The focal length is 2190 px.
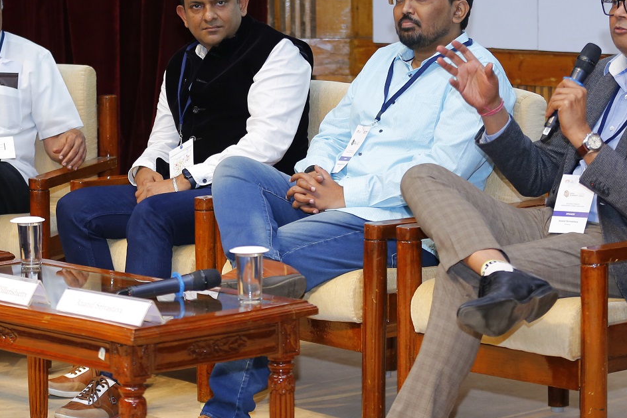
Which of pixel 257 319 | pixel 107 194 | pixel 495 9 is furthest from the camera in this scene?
pixel 495 9

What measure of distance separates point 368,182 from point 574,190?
71cm

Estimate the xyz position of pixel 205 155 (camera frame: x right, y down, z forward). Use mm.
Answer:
(-325, -161, 6602)

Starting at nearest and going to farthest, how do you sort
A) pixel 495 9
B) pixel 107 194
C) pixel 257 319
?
pixel 257 319 → pixel 107 194 → pixel 495 9

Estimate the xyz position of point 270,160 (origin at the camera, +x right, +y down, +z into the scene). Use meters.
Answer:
(-0.12, -0.14, 6.35)

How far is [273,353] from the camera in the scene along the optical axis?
4.40m

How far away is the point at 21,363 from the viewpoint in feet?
22.3

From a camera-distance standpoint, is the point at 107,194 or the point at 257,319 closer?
the point at 257,319

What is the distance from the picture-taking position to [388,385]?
6383 mm

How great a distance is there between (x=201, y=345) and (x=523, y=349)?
881mm

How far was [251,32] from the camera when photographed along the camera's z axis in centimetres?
660

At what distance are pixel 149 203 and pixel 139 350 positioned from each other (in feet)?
6.48

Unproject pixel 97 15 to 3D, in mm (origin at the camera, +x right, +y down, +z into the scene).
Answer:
(-863, -775, 8755)

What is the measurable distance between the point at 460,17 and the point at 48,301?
5.96ft

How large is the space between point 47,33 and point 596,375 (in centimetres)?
453

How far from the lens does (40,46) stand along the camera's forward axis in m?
8.10

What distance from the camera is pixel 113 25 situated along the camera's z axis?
346 inches

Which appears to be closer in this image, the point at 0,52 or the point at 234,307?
the point at 234,307

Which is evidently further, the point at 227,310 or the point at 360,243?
the point at 360,243

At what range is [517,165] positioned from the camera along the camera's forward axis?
5.33 meters

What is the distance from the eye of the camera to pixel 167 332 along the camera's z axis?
4.07m

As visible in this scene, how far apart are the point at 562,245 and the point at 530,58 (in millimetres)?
3202

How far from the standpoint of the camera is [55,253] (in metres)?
6.83
